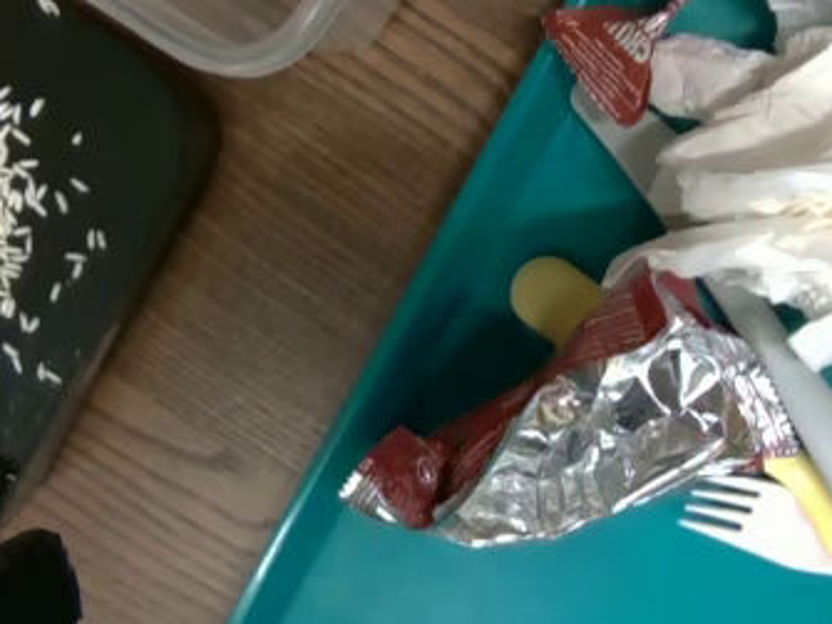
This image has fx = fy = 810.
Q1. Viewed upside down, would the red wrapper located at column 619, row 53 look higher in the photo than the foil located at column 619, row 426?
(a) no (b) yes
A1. (a)

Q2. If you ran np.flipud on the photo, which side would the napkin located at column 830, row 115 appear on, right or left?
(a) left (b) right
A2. (b)

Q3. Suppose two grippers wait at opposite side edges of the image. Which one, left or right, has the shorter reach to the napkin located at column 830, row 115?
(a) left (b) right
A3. (b)

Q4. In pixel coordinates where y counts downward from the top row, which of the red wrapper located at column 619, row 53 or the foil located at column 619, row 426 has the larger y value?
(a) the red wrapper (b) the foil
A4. (b)

